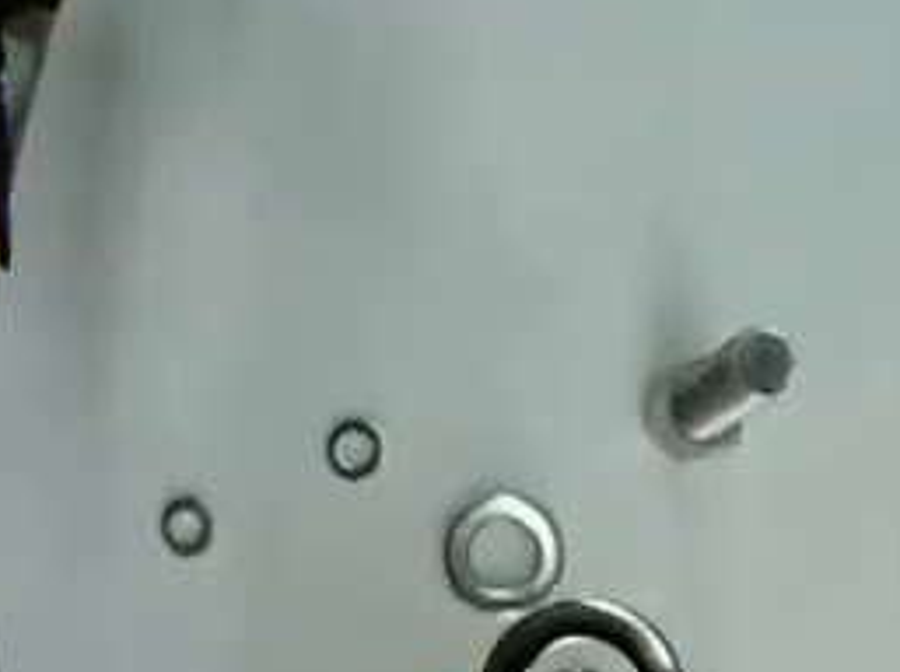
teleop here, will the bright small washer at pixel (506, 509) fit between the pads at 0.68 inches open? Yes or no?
No
